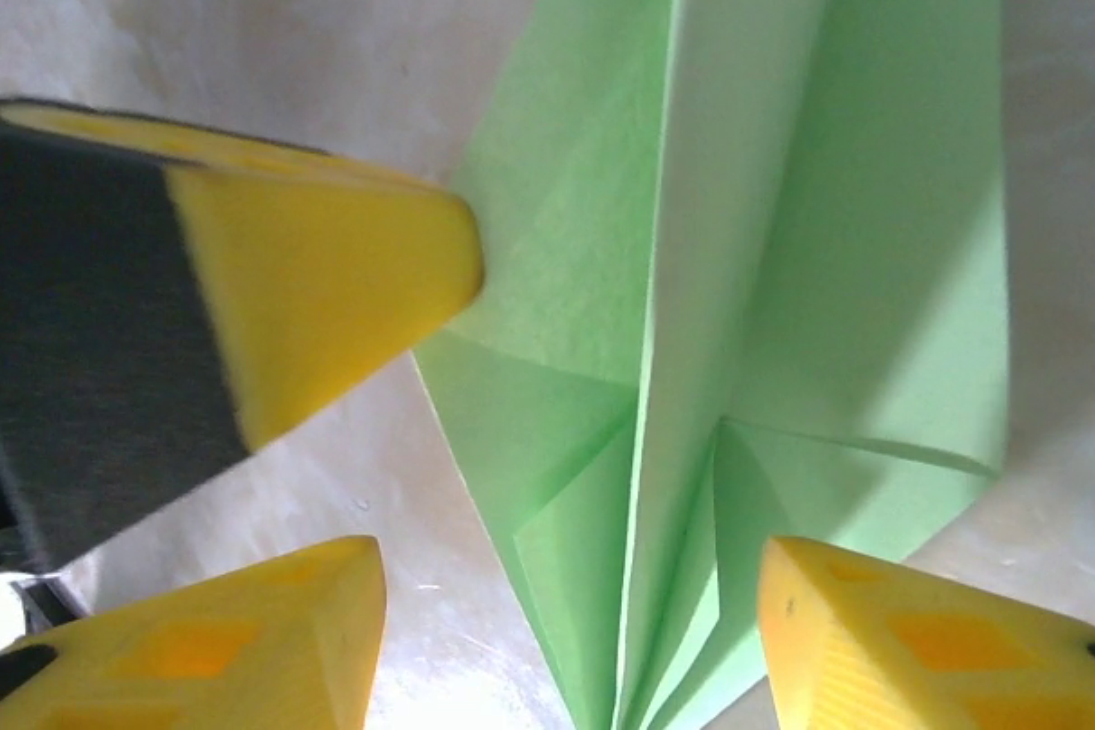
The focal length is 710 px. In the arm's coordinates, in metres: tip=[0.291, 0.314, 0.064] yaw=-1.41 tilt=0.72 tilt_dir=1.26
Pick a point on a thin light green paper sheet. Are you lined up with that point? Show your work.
Thin light green paper sheet: at (730, 340)
Spot straight below the gripper: (712, 479)
Gap right in the image ≈ 0.001 m
Gap up in the image ≈ 0.024 m
Image right, in the arm's axes = (cos(yaw), sin(yaw)) = (cos(-1.41), sin(-1.41)) = (0.160, -0.987)
Image up, in the arm's axes = (-sin(yaw), cos(yaw)) = (0.987, 0.160)
Move = gap right × image right + gap up × image up = 0.001 × (0.160, -0.987) + 0.024 × (0.987, 0.160) = (0.024, 0.003) m
Goal = tip + move = (0.291, 0.314) + (0.024, 0.003) = (0.315, 0.317) m
Distance to move = √(0.024² + 0.003²) = 0.024 m
Lined up (within 0.02 m)? 0.024 ≥ 0.02, so no
